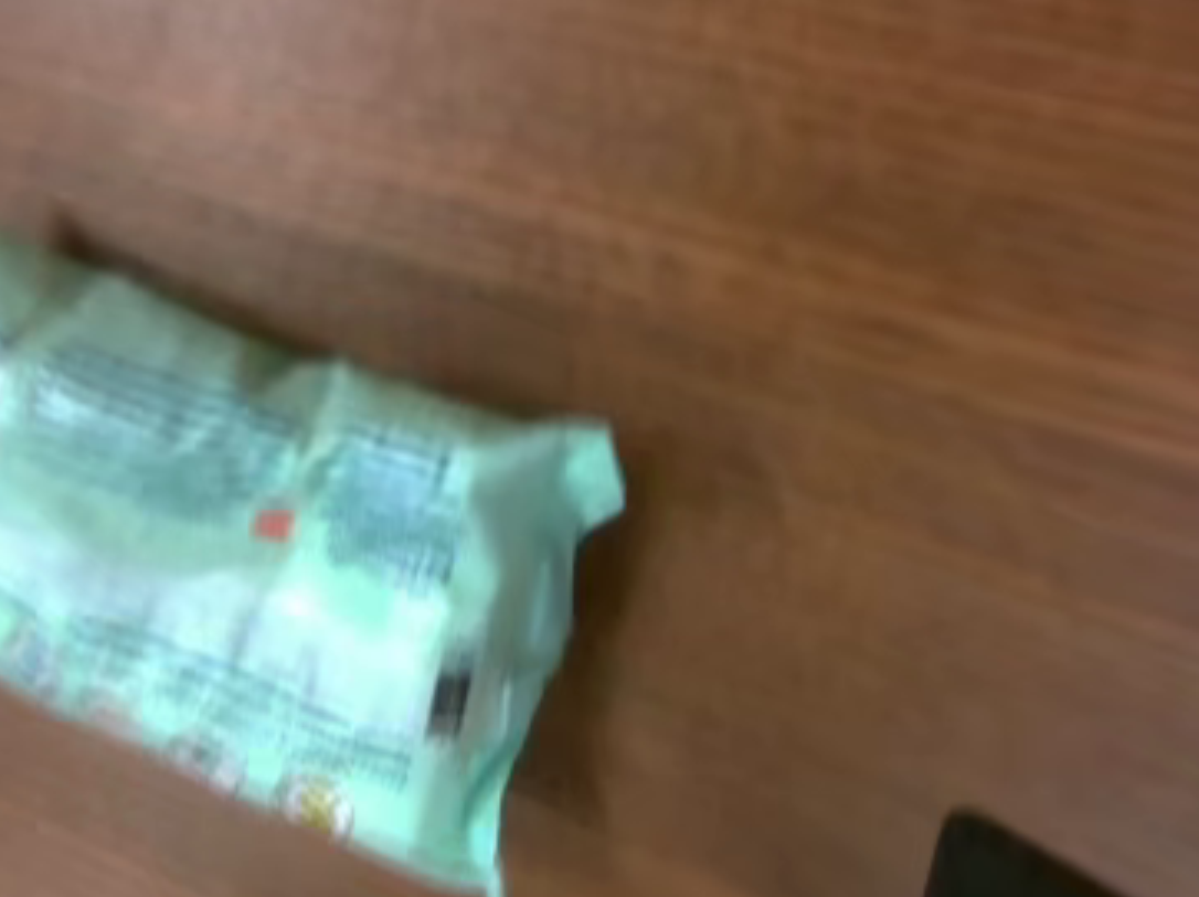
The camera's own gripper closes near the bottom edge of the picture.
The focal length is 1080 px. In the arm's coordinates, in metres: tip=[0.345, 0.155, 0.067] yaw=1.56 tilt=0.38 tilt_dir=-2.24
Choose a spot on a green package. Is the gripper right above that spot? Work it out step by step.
Green package: pixel (243, 537)
Spot straight below the gripper: (597, 605)
Offset right in the picture ≈ -0.046 m
Offset up in the picture ≈ 0.014 m
Picture right, in the arm's axes = (cos(yaw), sin(yaw)) = (cos(1.56), sin(1.56)) = (0.011, 1.000)
Picture up, in the arm's axes = (-sin(yaw), cos(yaw)) = (-1.000, 0.011)
Move = offset right · picture right + offset up · picture up = -0.046 · (0.011, 1.000) + 0.014 · (-1.000, 0.011) = (-0.015, -0.046) m
New position = tip + move = (0.345, 0.155) + (-0.015, -0.046) = (0.330, 0.109) m
Distance to move = √((-0.015)² + (-0.046)²) = 0.048 m
Lined up (within 0.02 m)? 0.048 ≥ 0.02, so no
